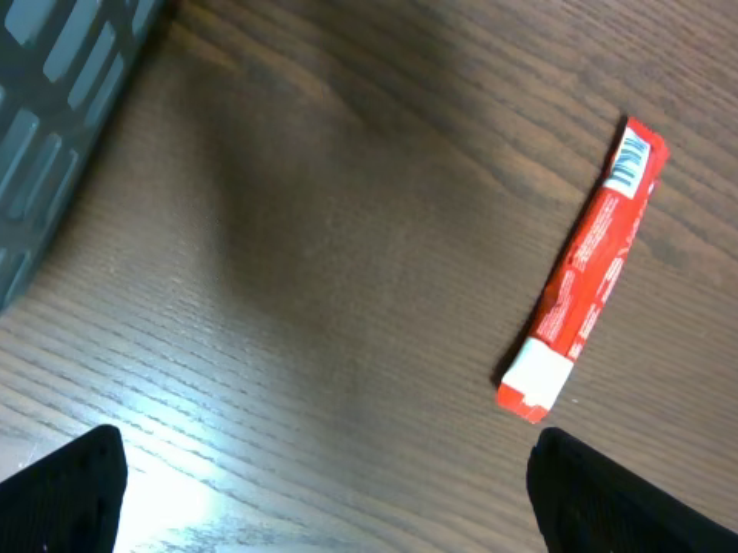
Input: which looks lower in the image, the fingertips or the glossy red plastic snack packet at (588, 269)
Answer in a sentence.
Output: The fingertips are lower in the image.
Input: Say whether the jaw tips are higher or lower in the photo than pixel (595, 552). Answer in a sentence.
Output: The jaw tips are higher in the photo.
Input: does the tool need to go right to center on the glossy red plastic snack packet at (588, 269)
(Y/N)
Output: Y.
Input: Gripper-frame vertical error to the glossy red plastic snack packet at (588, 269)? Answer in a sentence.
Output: For the arm to point straight at the glossy red plastic snack packet at (588, 269), its up/down shift in the gripper's own frame is 29 millimetres down.
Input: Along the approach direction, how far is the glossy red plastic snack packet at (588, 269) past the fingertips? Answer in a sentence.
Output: Only counting the approach direction, the glossy red plastic snack packet at (588, 269) is forward of the fingertip plane by 144 millimetres.
